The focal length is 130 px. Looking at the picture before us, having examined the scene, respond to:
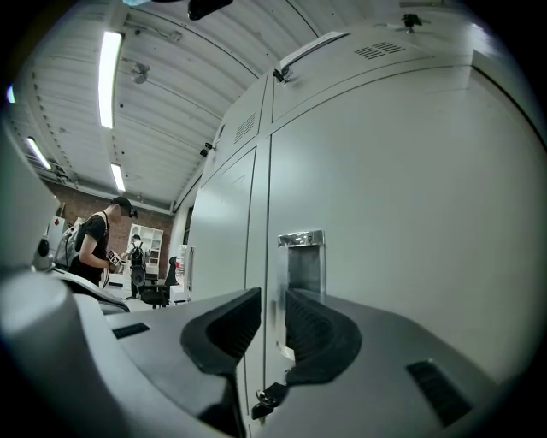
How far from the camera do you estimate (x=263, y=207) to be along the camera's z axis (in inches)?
5.28

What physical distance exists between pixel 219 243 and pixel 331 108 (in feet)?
0.732

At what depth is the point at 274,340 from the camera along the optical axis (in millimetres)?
85

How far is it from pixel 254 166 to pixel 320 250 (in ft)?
0.463

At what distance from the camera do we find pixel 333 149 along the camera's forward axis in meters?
0.093

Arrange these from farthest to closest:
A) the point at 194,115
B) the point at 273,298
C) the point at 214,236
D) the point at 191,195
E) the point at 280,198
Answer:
the point at 191,195 > the point at 194,115 > the point at 214,236 > the point at 280,198 > the point at 273,298

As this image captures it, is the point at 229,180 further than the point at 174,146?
No

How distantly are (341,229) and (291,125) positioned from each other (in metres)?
0.139

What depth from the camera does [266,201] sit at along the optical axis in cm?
13.4

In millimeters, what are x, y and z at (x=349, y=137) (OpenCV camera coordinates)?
(62, -69, 85)

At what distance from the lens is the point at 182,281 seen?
3.681 ft

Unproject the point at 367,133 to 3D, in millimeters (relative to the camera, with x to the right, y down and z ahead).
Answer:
(73, -68, 75)

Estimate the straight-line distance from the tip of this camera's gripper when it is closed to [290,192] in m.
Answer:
0.083

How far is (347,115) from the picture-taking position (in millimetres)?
88

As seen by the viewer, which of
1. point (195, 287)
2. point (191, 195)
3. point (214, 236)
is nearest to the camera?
point (214, 236)

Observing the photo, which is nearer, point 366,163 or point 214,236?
point 366,163

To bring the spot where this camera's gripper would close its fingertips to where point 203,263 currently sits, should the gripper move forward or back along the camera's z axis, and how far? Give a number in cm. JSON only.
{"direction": "forward", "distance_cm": 10.6}

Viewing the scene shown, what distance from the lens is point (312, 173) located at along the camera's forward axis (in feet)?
0.337

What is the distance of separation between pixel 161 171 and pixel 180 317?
3.213 metres

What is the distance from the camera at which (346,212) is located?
0.078 m

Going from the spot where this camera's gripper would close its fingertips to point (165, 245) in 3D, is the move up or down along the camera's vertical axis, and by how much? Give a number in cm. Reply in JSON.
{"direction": "down", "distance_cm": 65.7}

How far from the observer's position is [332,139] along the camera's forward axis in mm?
96

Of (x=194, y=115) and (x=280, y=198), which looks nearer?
(x=280, y=198)

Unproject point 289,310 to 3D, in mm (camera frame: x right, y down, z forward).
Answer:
(13, 71, 92)

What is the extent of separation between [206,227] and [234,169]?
123 millimetres

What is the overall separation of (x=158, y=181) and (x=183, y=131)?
5.608 feet

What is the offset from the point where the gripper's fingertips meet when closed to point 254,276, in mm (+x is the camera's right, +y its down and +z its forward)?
(-12, 1, 14)
